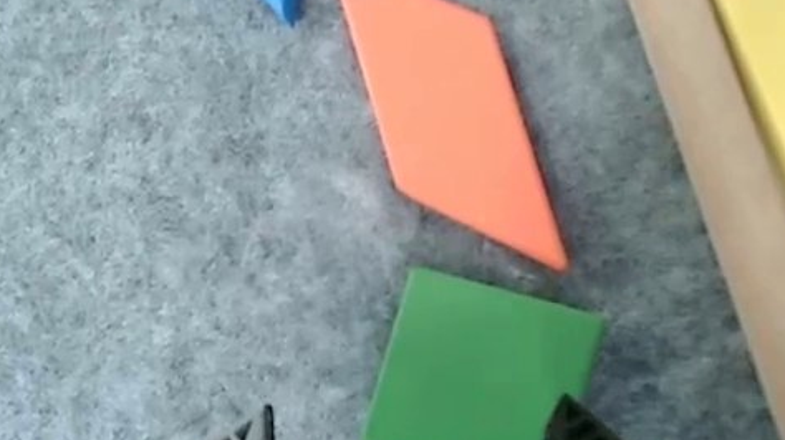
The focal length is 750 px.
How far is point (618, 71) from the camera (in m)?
0.138
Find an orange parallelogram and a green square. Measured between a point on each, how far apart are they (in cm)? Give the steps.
Orange parallelogram: pixel (454, 131), depth ~ 13.7 cm
Green square: pixel (482, 358), depth ~ 13.4 cm
Gap in the image plane ~ 4.2 cm
Depth gap = 13.7 - 13.4 = 0.3 cm
Straight-line distance = sqrt(gap in the image plane**2 + depth gap**2) = sqrt(4.2**2 + 0.3**2) = 4.2 cm
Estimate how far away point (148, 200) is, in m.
0.163
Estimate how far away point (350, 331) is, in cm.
15.1
